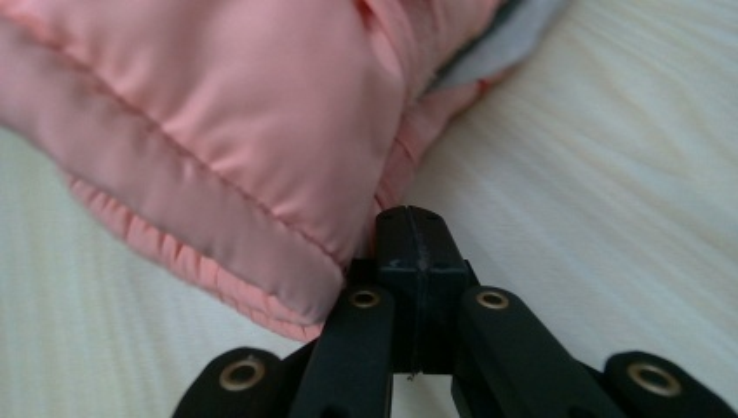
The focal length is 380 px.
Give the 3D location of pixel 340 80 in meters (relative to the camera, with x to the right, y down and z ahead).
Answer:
(-0.005, -0.026, 0.076)

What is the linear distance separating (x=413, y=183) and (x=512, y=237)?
0.119 feet

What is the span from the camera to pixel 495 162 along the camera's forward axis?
0.132m

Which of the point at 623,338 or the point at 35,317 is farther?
the point at 35,317

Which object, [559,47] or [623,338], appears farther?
[559,47]

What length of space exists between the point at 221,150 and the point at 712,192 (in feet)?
0.459

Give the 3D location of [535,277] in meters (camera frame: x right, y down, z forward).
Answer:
(0.050, 0.020, 0.113)

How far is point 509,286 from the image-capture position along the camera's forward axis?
0.114 metres

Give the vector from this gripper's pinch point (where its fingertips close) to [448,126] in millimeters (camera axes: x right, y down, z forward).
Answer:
(21, -39, 27)

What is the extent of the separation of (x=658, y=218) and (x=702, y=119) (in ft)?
0.137

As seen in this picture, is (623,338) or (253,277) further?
(623,338)

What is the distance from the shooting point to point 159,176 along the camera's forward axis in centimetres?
6.4

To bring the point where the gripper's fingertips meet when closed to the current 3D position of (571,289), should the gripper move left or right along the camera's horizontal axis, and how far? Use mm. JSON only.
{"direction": "right", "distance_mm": 51}

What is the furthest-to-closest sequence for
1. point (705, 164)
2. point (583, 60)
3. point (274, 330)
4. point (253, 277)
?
point (583, 60), point (705, 164), point (274, 330), point (253, 277)

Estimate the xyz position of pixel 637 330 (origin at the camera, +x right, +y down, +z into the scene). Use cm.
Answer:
(7.4, 3.3, 10.3)

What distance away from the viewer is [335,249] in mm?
78

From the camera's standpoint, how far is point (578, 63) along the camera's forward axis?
0.471 feet

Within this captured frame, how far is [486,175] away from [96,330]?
0.478ft

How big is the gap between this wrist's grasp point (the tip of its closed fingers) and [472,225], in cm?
2.8

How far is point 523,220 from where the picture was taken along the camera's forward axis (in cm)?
12.1

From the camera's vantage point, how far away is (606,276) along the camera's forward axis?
0.110 m

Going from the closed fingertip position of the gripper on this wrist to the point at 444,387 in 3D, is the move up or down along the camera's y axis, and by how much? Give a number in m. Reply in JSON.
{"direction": "down", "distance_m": 0.033}

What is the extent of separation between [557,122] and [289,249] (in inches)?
4.38

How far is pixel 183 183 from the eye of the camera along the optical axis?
0.065m

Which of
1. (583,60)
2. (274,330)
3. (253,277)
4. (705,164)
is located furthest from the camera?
(583,60)

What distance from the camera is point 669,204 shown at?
0.115 meters

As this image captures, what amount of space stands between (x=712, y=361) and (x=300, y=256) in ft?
0.358
